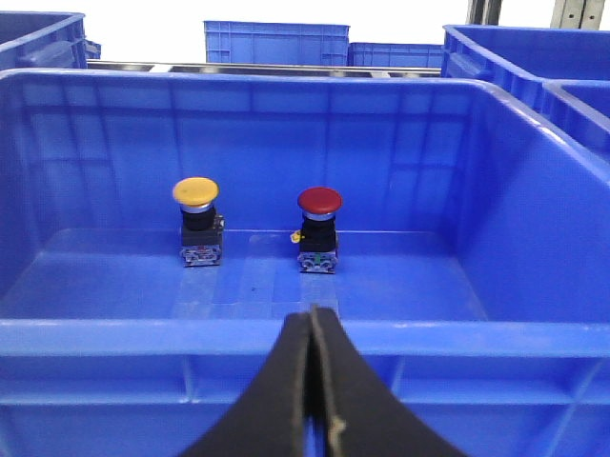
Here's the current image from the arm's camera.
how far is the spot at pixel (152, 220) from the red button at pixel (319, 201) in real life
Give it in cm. 18.4 cm
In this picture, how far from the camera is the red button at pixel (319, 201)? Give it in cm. 40.2 cm
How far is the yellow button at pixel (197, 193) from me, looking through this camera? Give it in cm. 39.8 cm
